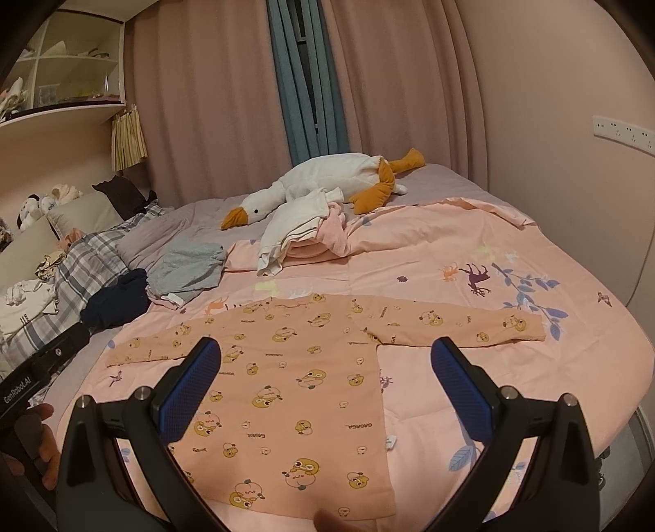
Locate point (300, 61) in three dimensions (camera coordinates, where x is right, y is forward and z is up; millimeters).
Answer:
(-159, 1080, 1195)

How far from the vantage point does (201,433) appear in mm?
297

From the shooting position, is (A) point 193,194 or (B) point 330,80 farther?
(A) point 193,194

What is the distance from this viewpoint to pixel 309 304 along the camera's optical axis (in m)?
0.571

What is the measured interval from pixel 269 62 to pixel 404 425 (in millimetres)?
1684

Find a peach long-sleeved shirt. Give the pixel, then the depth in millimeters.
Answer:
(294,392), 361 millimeters

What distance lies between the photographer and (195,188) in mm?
1472

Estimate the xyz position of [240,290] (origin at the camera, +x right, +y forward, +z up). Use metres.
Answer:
(-0.233, 0.643, -0.062)

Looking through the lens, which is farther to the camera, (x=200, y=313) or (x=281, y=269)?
(x=281, y=269)

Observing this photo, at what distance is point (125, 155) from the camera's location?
1149mm

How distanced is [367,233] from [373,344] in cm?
39.8

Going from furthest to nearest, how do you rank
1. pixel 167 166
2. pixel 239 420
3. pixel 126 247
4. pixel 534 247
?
pixel 167 166 → pixel 126 247 → pixel 534 247 → pixel 239 420

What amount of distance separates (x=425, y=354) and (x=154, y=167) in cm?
189.4

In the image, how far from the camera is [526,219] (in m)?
0.650

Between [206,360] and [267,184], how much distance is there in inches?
60.31

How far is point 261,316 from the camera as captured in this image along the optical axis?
0.557 meters

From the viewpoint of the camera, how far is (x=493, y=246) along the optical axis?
2.023ft

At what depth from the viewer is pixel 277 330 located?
0.510 metres

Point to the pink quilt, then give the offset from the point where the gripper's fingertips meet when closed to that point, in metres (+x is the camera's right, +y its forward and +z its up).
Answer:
[450,261], offset (0.323, 0.476, 0.053)
